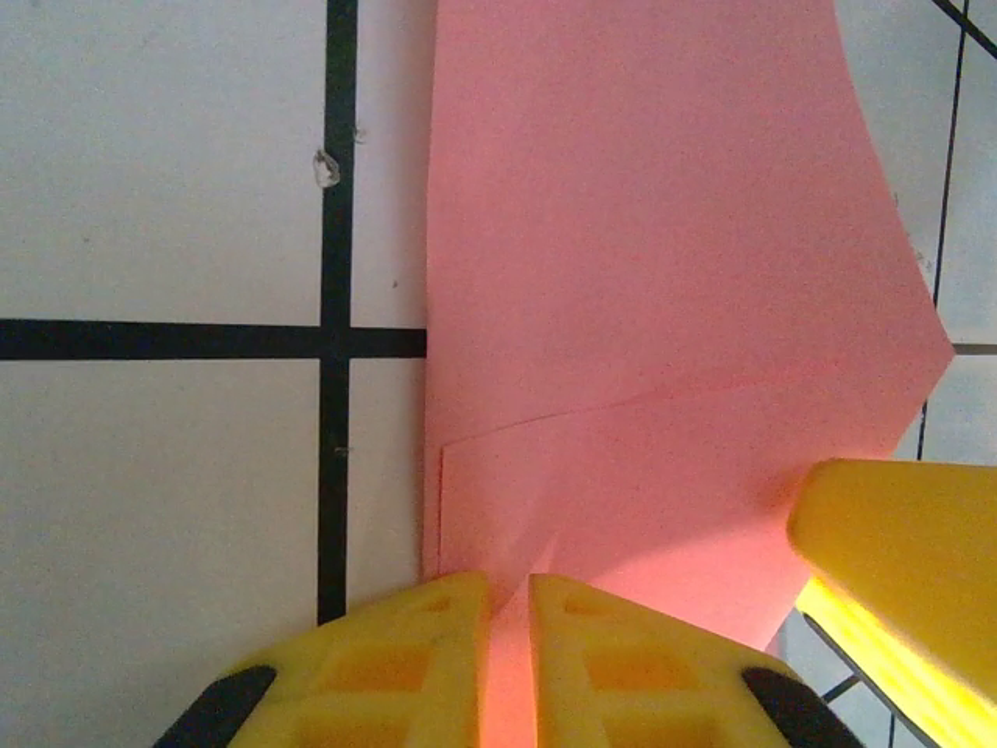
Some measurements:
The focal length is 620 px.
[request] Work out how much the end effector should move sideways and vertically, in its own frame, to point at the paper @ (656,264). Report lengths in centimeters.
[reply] 2.7 cm right; 4.1 cm up
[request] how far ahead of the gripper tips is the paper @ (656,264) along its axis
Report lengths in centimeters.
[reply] 4.0 cm
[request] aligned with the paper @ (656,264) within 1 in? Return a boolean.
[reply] false
